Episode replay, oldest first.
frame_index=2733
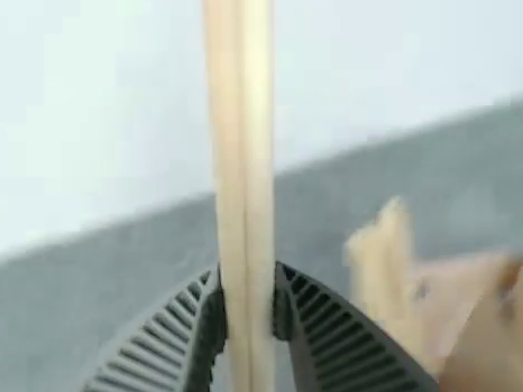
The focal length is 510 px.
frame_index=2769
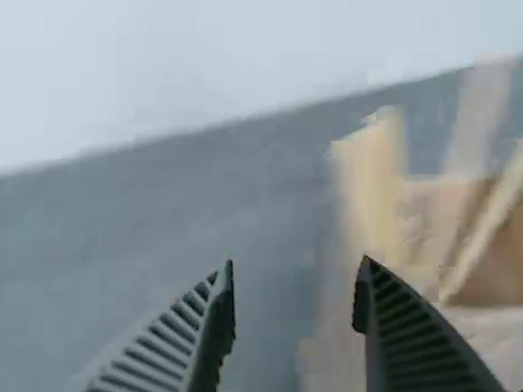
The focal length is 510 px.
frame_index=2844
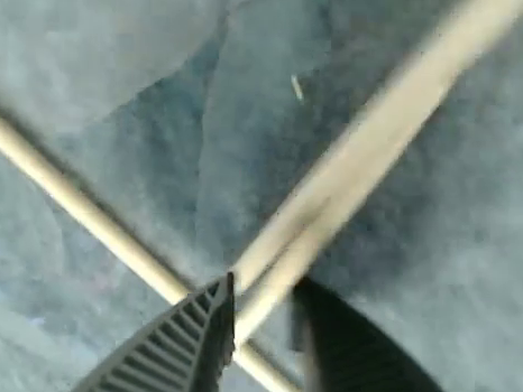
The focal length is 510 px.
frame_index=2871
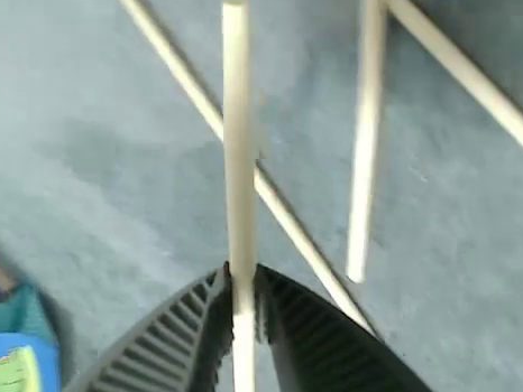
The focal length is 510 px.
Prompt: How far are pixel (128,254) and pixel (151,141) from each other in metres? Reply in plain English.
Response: roughly 0.104 m

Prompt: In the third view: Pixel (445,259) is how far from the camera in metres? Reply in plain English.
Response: Pixel (445,259) sits about 0.100 m away.

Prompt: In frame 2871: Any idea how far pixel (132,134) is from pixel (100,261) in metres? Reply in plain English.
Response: My estimate is 0.136 m.

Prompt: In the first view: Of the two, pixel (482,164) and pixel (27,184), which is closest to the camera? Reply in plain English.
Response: That's pixel (27,184).

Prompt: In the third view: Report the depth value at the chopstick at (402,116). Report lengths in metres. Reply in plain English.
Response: About 0.085 m.

